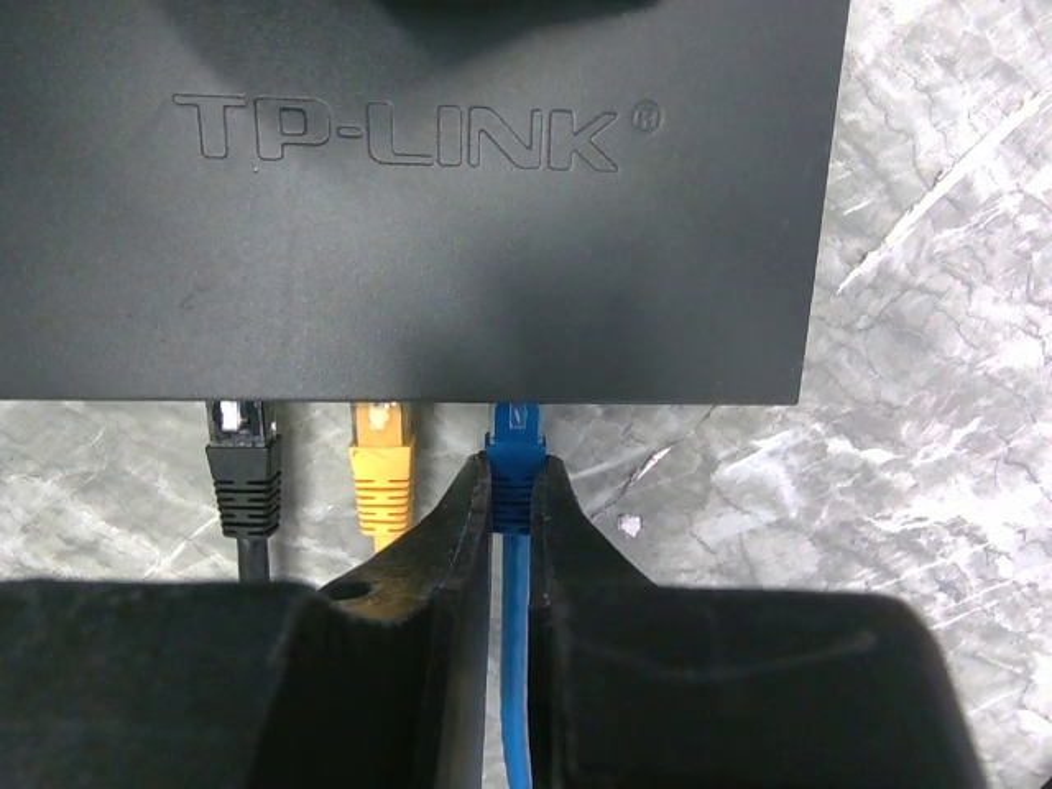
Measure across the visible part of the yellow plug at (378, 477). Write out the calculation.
True size ≈ 1.2 cm
Edge pixels: (354, 477), (411, 477)
Size in the image = 411 − 354 = 57 px
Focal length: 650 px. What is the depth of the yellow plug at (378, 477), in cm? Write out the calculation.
Distance from the camera = focal length × true size ÷ size in the image = 650 × 1.2 ÷ 57 = 13.7 cm
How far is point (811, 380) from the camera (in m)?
0.16
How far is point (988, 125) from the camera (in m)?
0.15
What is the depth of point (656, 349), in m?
0.13
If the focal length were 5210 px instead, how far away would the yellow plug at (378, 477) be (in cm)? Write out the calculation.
Distance from the camera = focal length × true size ÷ size in the image = 5210 × 1.2 ÷ 57 = 109.7 cm
